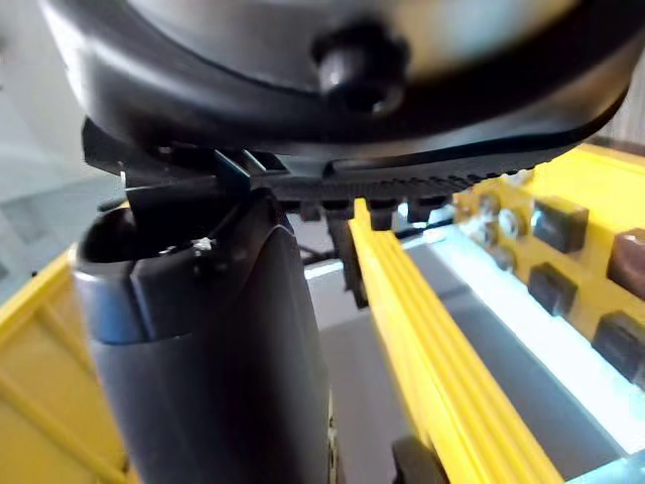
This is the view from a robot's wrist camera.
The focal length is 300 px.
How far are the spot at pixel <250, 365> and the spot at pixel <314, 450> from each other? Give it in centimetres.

approx. 3.7 cm

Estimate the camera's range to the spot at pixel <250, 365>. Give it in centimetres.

approx. 5.6 cm

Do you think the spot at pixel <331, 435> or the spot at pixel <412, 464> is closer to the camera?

the spot at pixel <331, 435>

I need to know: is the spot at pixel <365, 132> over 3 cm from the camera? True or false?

true

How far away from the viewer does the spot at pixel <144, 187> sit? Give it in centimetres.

approx. 6.1 cm

